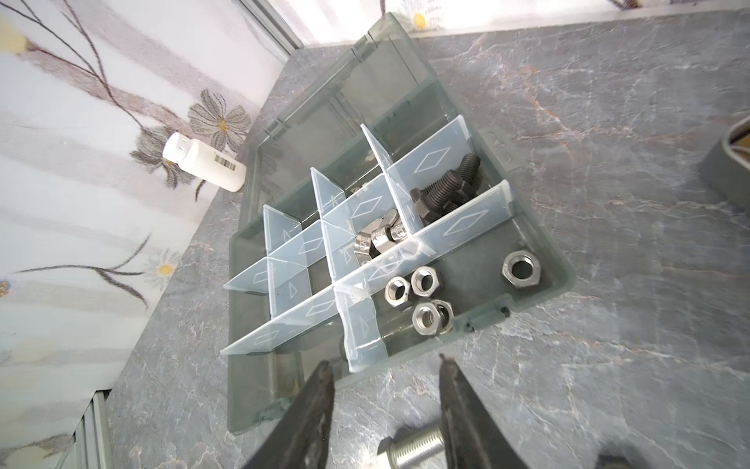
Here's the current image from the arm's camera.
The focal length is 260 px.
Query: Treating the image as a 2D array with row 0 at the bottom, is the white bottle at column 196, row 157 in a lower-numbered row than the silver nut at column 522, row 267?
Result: no
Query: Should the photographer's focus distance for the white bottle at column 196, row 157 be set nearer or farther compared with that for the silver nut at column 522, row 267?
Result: farther
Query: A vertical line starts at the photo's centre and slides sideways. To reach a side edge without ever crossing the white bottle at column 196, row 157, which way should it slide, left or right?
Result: right
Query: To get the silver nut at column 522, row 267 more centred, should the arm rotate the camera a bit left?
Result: no
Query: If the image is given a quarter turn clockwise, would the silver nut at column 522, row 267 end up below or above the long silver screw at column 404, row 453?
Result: below
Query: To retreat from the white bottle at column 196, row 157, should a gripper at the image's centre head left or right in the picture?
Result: right
